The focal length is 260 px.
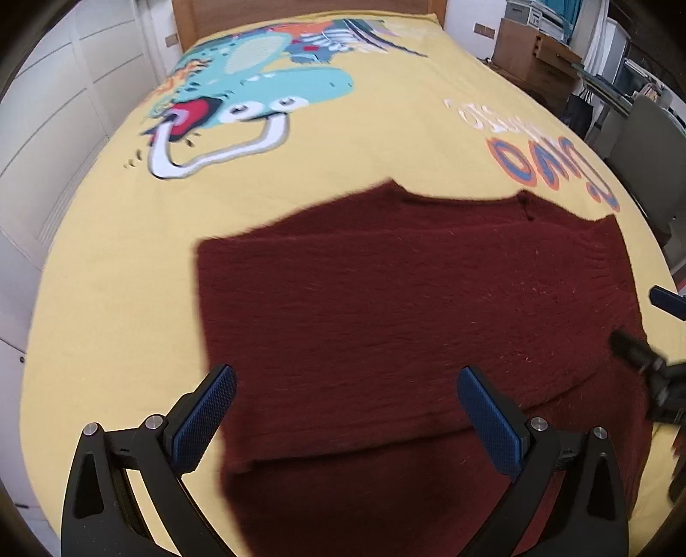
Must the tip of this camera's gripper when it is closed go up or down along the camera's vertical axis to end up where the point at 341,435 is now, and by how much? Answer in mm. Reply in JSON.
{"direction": "down", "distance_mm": 48}

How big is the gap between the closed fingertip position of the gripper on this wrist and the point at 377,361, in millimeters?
35

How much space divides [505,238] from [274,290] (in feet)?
0.66

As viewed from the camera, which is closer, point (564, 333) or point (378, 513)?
point (378, 513)

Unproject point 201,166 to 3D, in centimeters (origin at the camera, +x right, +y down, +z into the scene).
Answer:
(-19.9, -17.1, 30.0)

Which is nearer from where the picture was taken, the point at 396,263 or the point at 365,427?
the point at 365,427

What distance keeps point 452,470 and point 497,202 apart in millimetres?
264

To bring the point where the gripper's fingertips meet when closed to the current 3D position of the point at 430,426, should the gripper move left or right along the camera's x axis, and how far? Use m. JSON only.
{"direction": "right", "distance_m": 0.050}

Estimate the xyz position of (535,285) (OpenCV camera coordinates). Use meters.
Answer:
(0.163, -0.003, 0.186)

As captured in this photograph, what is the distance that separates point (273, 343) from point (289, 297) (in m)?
0.03

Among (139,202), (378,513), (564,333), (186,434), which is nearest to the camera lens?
(186,434)

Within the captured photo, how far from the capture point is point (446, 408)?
0.467 ft

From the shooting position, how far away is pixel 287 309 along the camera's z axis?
172 millimetres

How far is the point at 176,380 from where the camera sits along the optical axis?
184mm

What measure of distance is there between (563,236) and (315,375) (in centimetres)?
27.5

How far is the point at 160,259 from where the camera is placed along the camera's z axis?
9.31 inches

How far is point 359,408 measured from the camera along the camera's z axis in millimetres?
143

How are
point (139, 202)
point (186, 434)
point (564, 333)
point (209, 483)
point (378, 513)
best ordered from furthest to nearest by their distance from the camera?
1. point (139, 202)
2. point (564, 333)
3. point (209, 483)
4. point (378, 513)
5. point (186, 434)

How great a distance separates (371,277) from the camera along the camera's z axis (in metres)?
0.18

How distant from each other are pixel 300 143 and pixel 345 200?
0.480 feet

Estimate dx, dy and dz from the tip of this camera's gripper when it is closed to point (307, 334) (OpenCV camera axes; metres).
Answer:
(-0.024, -0.007, 0.033)

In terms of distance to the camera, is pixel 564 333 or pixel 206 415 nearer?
pixel 206 415

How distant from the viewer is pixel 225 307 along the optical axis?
0.568 feet

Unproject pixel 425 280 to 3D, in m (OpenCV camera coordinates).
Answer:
(0.058, -0.007, 0.186)

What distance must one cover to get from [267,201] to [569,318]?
1.040 feet

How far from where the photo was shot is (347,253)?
0.19m

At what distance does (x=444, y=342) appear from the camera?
16.6 centimetres
